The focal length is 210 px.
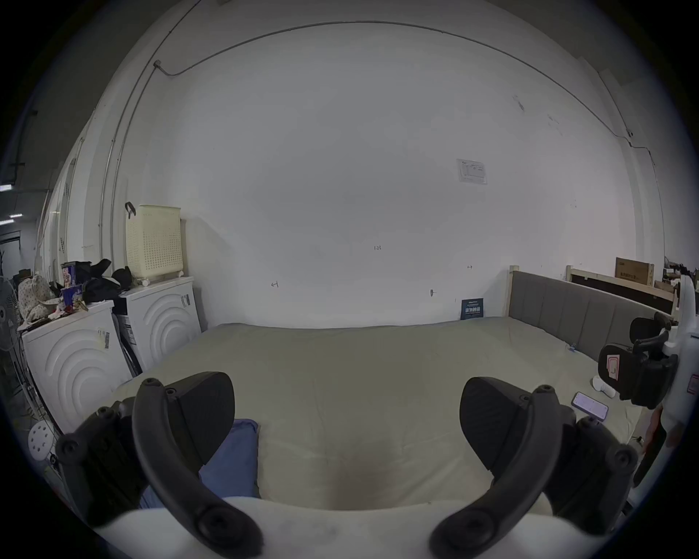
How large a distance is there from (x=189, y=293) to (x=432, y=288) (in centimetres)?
157.5

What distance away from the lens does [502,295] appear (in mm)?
1196

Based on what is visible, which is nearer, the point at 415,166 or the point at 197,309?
the point at 415,166

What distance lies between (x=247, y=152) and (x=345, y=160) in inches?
26.76

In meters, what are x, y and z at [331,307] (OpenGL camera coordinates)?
(-0.110, -0.166, -1.252)

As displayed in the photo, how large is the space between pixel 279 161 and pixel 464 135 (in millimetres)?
1253

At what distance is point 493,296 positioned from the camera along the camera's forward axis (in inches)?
47.47

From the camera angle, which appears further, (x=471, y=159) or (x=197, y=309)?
(x=197, y=309)

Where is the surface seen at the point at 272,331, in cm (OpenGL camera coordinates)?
(-46.2, -30.5, -116.1)

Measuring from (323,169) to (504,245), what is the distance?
129.2 centimetres

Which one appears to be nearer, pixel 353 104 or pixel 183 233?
pixel 353 104

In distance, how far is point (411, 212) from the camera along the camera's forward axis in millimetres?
1151

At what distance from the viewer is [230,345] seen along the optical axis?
92.8cm

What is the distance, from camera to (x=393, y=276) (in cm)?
121.3

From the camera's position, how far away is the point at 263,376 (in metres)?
0.697

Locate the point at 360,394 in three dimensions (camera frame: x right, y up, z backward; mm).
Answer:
(34, -370, -604)

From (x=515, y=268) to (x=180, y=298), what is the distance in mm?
2193

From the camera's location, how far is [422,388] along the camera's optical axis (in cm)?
60.9

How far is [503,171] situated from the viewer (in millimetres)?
1058

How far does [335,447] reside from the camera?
0.398 metres

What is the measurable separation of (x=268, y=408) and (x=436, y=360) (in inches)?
26.12
